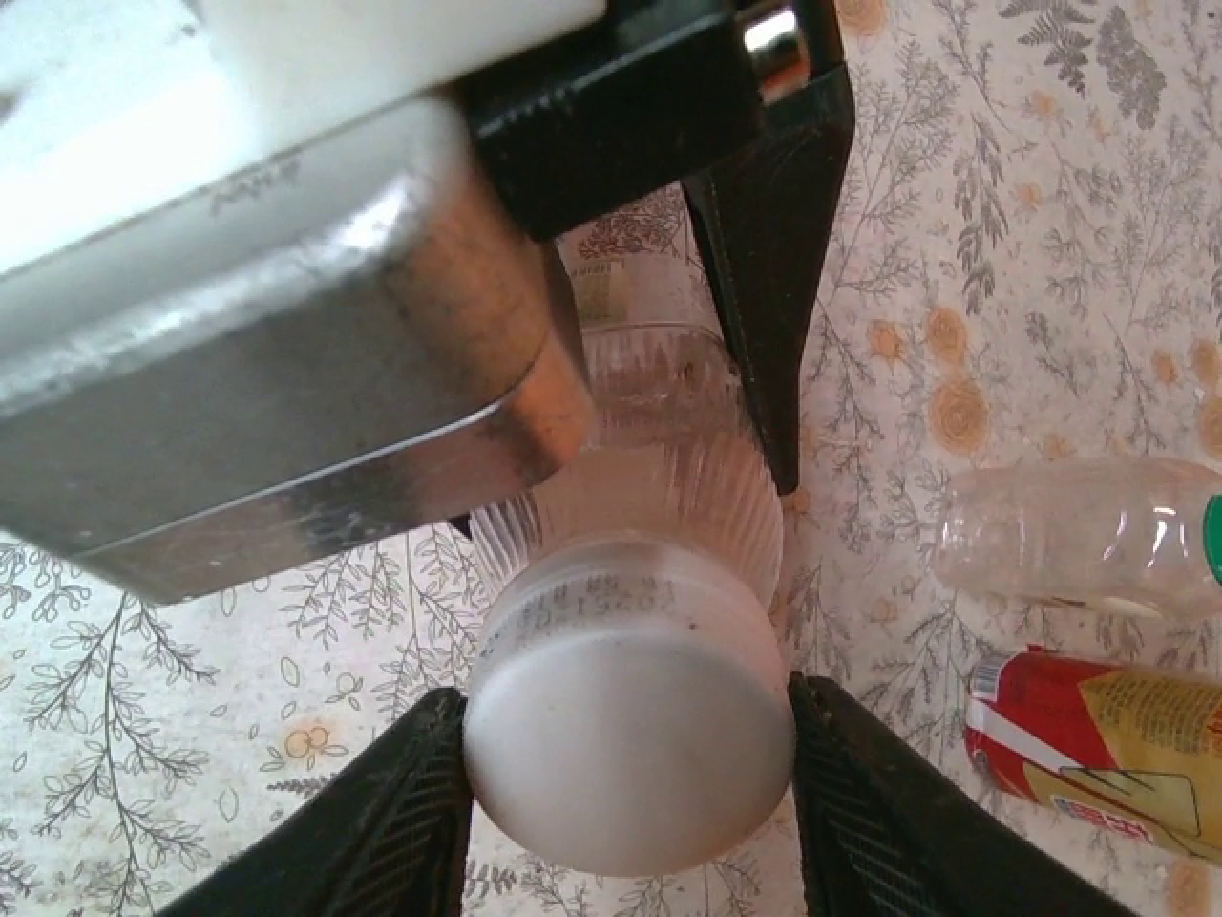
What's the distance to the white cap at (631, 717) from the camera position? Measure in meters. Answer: 0.079 meters.
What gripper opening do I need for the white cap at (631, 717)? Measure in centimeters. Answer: 3.6 centimeters.
